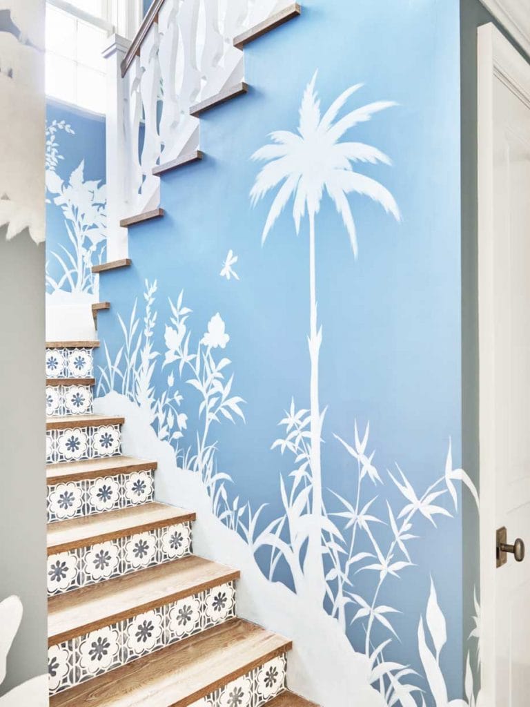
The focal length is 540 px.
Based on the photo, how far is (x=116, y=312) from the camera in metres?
2.51

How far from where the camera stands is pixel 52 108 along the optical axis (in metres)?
3.55

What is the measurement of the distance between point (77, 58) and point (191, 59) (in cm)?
212

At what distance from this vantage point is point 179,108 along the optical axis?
2.29m

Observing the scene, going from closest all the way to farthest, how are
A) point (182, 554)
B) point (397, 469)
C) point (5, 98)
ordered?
point (5, 98) → point (397, 469) → point (182, 554)

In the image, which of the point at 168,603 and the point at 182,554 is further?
the point at 182,554

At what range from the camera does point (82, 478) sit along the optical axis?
2.03 meters

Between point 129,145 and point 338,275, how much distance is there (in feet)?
5.04

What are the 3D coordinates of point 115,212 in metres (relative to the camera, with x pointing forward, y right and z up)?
(2.61, -0.73, 0.69)

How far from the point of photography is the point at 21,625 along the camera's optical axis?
2.77ft

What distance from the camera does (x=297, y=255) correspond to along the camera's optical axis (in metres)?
1.73

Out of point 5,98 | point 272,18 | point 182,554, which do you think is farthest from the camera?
point 182,554

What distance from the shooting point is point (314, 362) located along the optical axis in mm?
1690

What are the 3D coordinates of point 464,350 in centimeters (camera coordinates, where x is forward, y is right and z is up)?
(136, 51, 1)

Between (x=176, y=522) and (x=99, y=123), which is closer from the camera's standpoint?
(x=176, y=522)

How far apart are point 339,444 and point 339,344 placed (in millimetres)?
303

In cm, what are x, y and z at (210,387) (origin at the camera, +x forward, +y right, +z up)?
(204, -21, -13)

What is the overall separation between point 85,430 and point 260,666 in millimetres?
1188

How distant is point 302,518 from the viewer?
5.64 feet

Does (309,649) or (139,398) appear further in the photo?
(139,398)

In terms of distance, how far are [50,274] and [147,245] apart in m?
1.52

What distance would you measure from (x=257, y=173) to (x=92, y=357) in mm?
1300

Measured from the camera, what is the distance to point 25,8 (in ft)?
2.79
